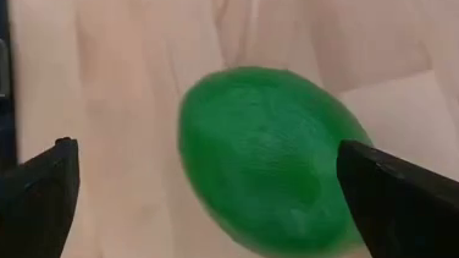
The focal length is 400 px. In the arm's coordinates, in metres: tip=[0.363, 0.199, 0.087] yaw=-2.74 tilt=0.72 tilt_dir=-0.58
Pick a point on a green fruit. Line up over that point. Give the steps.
Green fruit: pixel (266, 126)
Going straight down, the gripper lands at: (248, 159)
Offset right in the image: about 0.006 m
Offset up in the image: about 0.012 m
Image right, in the arm's axes = (cos(yaw), sin(yaw)) = (cos(-2.74), sin(-2.74)) = (-0.920, -0.391)
Image up, in the arm's axes = (-sin(yaw), cos(yaw)) = (0.391, -0.920)
Move = offset right * image right + offset up * image up = 0.006 * (-0.920, -0.391) + 0.012 * (0.391, -0.920) = (-0.001, -0.013) m
Goal = tip + move = (0.363, 0.199) + (-0.001, -0.013) = (0.362, 0.186) m
Length of the move = sqrt((-0.001)^2 + (-0.013)^2) = 0.013 m
Lined up already (within 0.02 m)? 0.013 < 0.02, so yes
